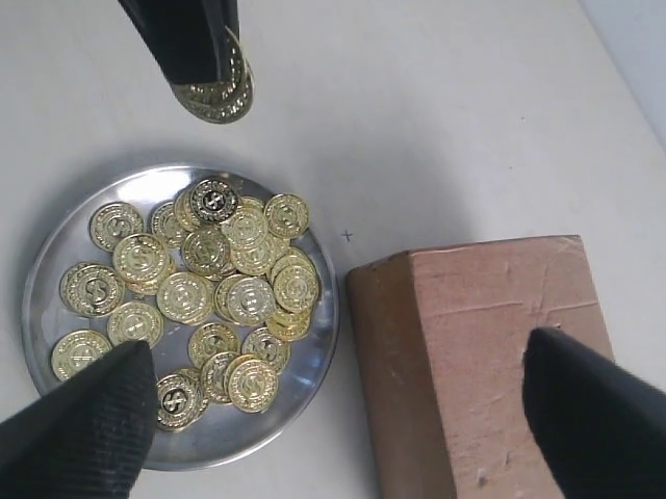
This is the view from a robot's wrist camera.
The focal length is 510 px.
- Please report how much more distance separates the camera from the surface at <42, 64> than from the surface at <580, 466>. Roughly is fine.
- 0.27 meters more distance.
- Please report how much more distance separates the camera from the surface at <324, 359> than from the surface at <35, 430>. Roughly is fine.
- 0.28 meters more distance.
- Please report how much more distance separates the camera from the surface at <156, 248> than from the surface at <540, 435>. Roughly is fine.
- 0.24 meters more distance.
- Estimate the distance that separates the surface at <642, 136> and the surface at <324, 359>. Roughly is fine.
- It comes to 0.44 meters.
- From where this photo was taken, how far away is the surface at <642, 136>? Roughly is fine.
- Roughly 0.56 meters.
- Distance between the surface at <42, 64> and the surface at <580, 466> please
Roughly is fine.
- Somewhere around 0.40 meters.
